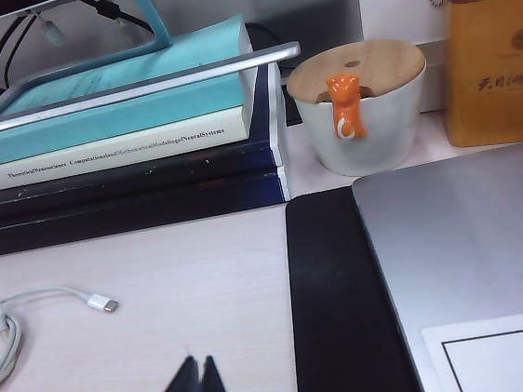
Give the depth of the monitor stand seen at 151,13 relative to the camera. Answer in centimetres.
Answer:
42.0 centimetres.
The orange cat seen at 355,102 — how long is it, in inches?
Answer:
1.8 inches.
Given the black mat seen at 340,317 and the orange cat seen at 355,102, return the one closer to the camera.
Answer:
The black mat.
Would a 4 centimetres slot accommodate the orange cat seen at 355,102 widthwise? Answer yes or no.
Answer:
Yes.
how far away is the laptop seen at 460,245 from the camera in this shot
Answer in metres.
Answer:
0.235 metres.
